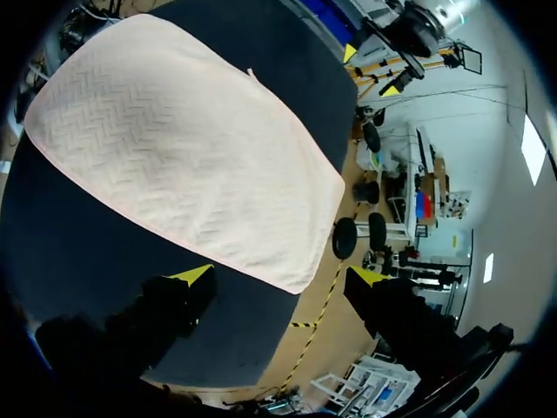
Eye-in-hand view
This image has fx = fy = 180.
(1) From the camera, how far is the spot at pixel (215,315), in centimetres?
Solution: about 26.1 cm
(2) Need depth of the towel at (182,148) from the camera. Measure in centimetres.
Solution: about 23.4 cm
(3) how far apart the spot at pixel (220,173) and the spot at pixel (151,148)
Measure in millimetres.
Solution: about 118 mm
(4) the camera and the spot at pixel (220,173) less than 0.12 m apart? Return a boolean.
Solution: false
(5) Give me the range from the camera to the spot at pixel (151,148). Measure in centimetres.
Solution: about 20.3 cm
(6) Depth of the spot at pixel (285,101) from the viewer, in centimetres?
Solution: about 36.9 cm
